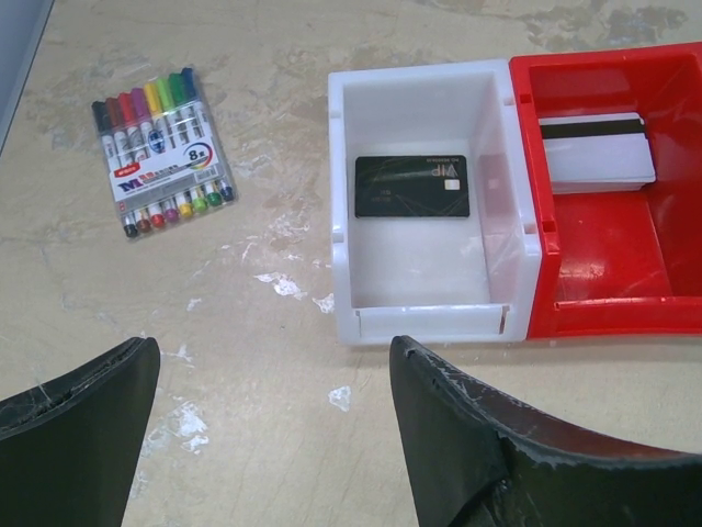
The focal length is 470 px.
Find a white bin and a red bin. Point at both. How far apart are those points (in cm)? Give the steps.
White bin: at (436, 275), depth ≈ 35.0 cm
Red bin: at (649, 247), depth ≈ 33.3 cm
Gap in the image plane ≈ 15.0 cm
Depth gap = 35.0 − 33.3 = 1.7 cm
Straight-line distance = √(gap in the image plane² + depth gap²) = √(15.0² + 1.7²) = 15.1 cm
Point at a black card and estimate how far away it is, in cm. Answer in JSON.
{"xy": [407, 186], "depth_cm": 37.0}
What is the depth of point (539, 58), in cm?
30.7
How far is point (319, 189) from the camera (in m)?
0.39
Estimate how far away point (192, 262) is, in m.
0.38
